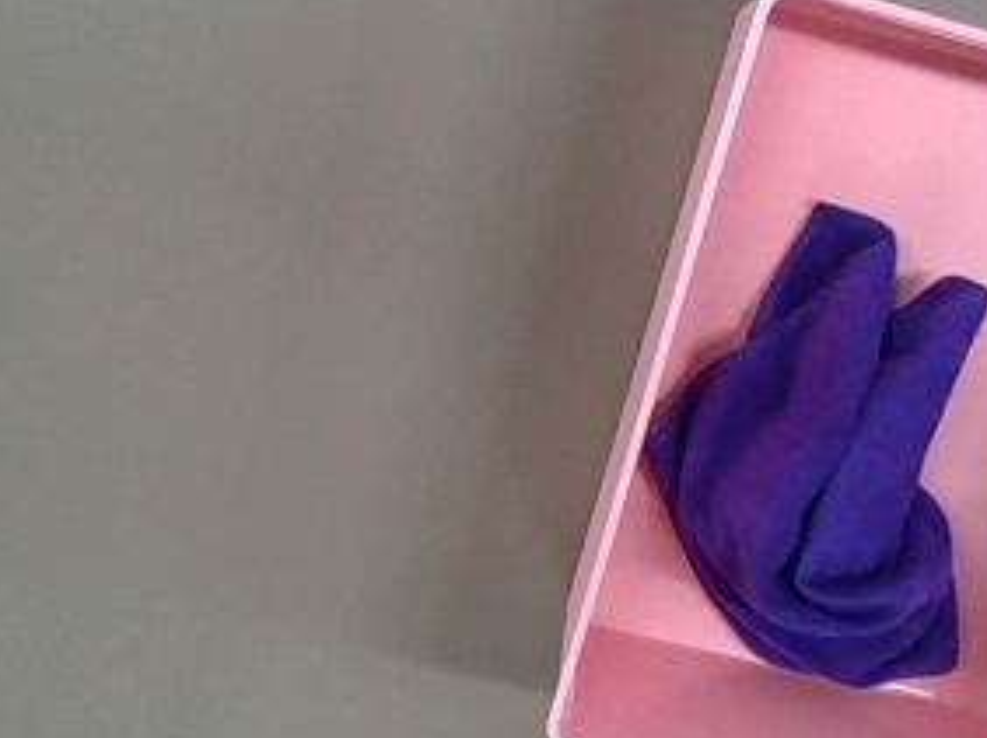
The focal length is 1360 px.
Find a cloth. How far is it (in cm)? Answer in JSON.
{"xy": [792, 445], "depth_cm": 57.1}
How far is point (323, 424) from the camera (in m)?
0.62
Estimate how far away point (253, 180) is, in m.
0.59
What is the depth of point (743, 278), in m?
0.60
